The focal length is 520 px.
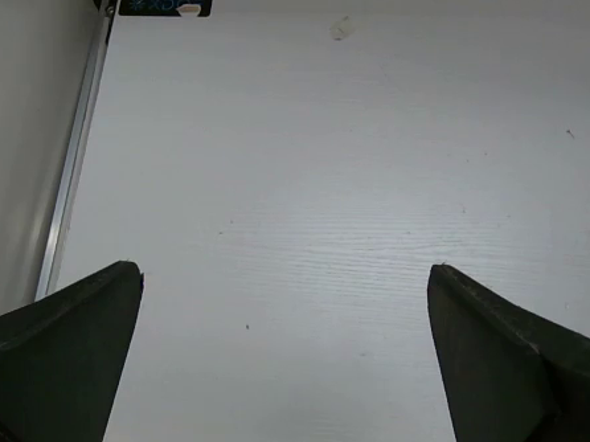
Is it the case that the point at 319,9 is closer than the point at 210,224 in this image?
No

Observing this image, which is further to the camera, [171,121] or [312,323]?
[171,121]

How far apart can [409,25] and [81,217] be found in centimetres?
40.7

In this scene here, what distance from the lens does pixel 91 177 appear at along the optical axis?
544mm

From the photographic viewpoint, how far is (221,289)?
19.62 inches

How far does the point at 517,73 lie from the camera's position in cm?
54.3

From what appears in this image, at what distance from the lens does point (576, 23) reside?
556 millimetres

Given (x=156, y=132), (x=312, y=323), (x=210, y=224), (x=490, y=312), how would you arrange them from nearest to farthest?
(x=490, y=312) → (x=312, y=323) → (x=210, y=224) → (x=156, y=132)

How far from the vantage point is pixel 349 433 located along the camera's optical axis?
0.452 meters

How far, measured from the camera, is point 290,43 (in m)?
0.575

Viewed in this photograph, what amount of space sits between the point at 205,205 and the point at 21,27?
260mm

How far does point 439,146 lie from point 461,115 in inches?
1.64

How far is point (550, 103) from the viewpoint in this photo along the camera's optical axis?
0.530m

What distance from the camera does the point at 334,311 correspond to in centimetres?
48.4

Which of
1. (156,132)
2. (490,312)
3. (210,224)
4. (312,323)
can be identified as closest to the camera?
(490,312)

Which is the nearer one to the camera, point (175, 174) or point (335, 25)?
point (175, 174)

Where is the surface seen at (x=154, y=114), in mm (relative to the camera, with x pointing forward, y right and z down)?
(561, -152, -115)

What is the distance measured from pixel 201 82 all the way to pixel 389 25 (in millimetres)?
217

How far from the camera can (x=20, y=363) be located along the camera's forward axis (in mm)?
90

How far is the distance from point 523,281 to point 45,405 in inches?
18.14

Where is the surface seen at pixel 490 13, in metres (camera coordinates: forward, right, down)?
(0.568, 0.216, -0.229)

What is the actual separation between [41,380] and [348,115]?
478mm

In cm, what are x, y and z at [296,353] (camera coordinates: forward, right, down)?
(47.5, 0.2, 12.1)
